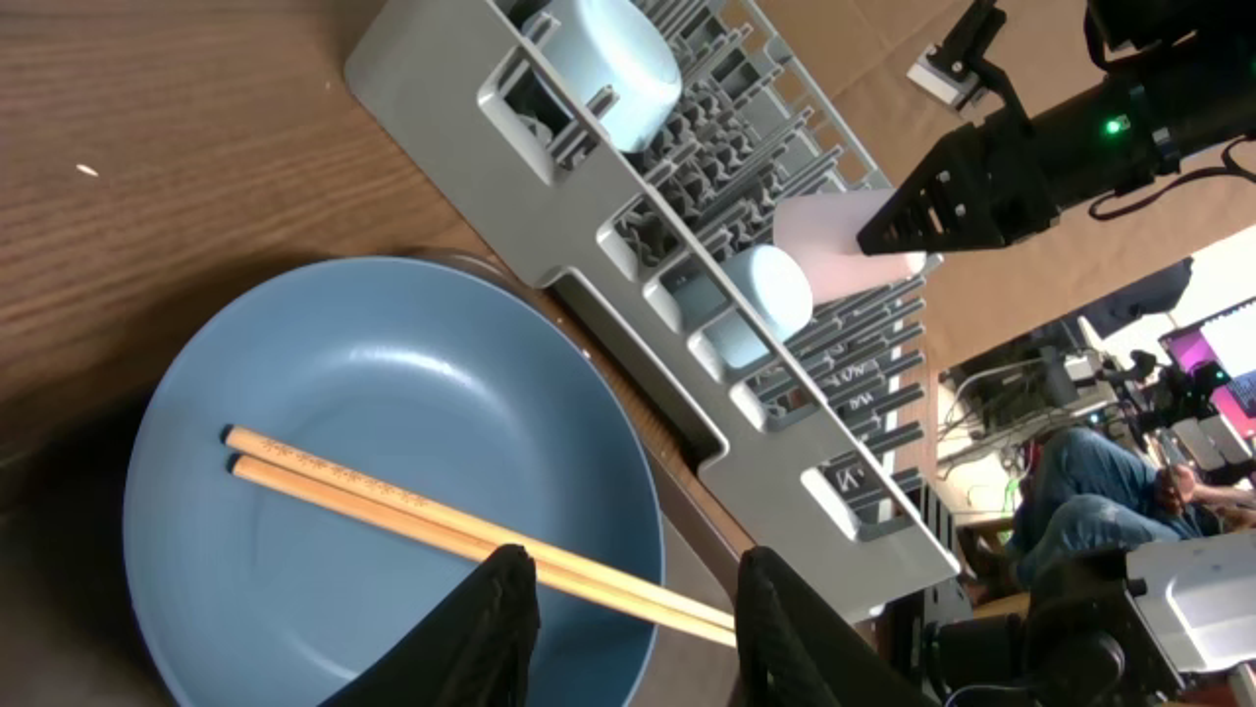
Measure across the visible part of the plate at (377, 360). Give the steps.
Actual size ≈ 19.1 cm
Opposite edges: (126, 551), (603, 381)
Size in the image = √((603 - 126)² + (551 - 381)²) = 506 px
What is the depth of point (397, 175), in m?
0.35
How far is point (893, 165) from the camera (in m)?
0.82
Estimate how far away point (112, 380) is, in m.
0.22
